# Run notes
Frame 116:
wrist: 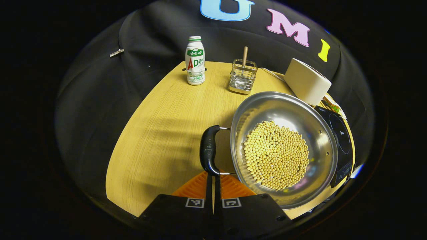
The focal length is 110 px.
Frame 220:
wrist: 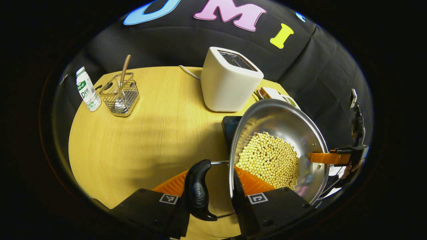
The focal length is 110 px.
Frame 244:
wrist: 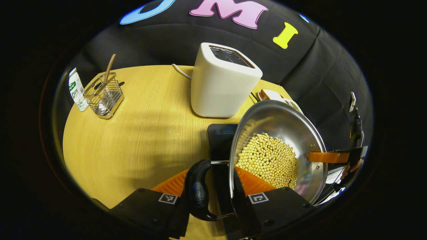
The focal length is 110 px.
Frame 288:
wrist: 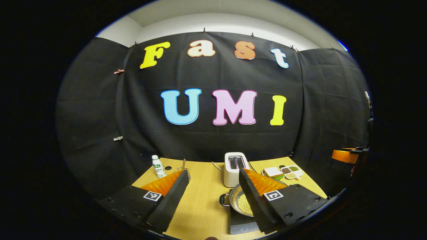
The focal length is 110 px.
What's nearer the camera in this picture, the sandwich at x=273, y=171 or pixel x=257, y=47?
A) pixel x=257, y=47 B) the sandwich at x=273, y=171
B
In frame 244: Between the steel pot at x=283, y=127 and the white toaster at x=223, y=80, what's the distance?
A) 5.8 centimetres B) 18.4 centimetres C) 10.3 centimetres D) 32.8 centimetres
B
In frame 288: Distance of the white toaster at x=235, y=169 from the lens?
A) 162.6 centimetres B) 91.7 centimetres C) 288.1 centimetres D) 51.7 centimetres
D
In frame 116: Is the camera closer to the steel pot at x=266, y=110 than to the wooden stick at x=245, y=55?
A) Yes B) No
A
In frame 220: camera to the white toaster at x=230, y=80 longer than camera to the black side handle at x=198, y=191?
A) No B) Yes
B
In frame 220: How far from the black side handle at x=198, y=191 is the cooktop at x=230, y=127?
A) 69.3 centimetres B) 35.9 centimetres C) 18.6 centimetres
C
